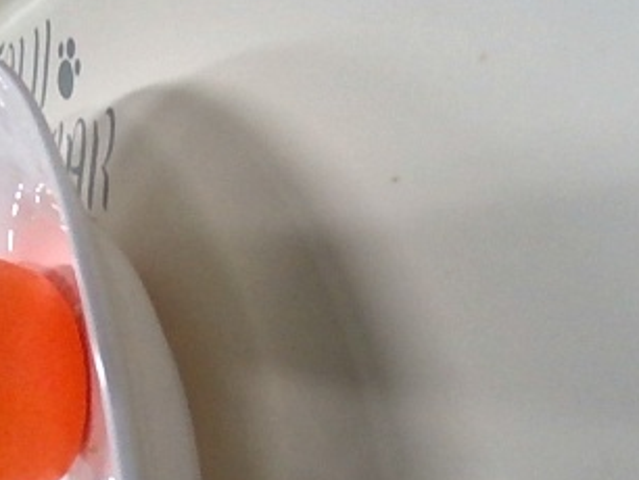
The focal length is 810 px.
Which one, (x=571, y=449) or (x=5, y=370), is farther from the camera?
(x=5, y=370)

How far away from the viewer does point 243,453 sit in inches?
6.99

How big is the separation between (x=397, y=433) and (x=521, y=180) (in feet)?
0.158

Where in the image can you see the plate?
(140, 439)

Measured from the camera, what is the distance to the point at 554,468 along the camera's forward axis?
114 millimetres

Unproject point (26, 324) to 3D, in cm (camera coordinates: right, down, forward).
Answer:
(-7.5, 2.1, 19.8)

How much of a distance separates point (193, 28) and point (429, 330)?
101mm

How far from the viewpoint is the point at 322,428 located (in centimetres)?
15.6

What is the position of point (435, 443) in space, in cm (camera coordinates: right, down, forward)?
(1.9, 3.3, 13.2)

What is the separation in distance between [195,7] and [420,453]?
117 millimetres

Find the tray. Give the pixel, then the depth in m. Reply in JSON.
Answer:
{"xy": [548, 251], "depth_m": 0.116}

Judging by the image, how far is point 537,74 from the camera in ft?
0.385

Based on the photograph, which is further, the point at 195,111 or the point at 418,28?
the point at 195,111

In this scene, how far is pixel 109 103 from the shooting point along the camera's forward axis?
0.764 ft

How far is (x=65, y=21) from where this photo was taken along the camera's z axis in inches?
10.26

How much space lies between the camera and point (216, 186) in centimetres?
18.6

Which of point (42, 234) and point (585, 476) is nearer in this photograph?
point (585, 476)

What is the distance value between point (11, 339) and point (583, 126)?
14.5 cm

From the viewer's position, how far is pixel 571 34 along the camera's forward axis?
0.372 ft
